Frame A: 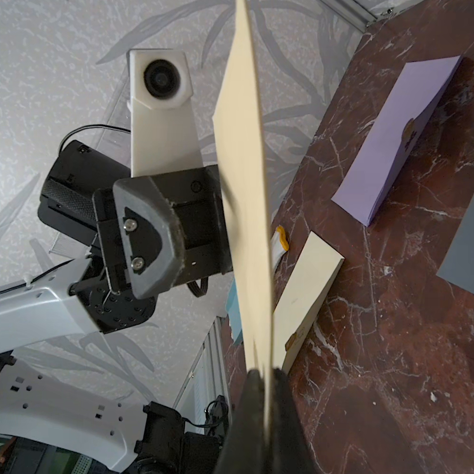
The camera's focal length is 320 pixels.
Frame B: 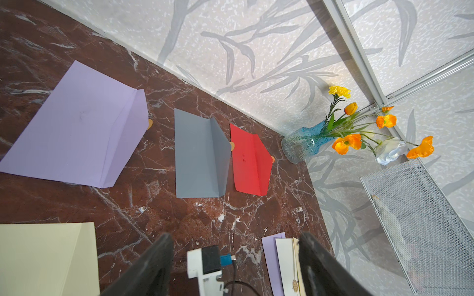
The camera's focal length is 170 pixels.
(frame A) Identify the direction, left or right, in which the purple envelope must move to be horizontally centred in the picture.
Left
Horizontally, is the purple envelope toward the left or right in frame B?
Left
